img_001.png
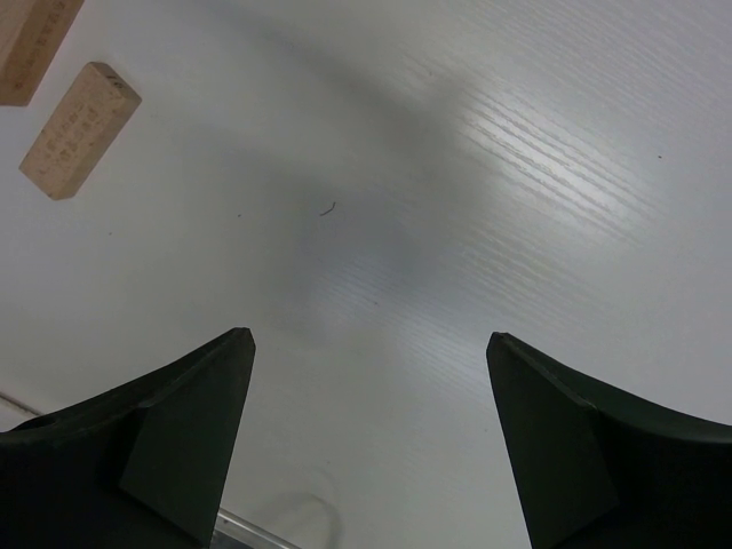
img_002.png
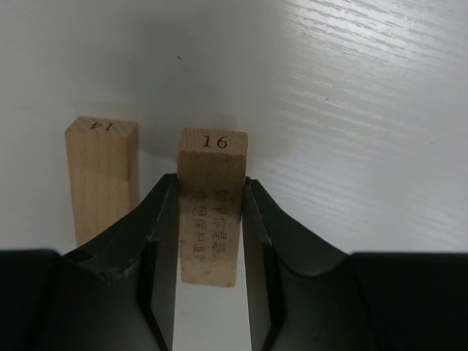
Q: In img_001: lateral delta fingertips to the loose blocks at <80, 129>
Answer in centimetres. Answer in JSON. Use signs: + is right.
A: {"right_cm": -14.6}
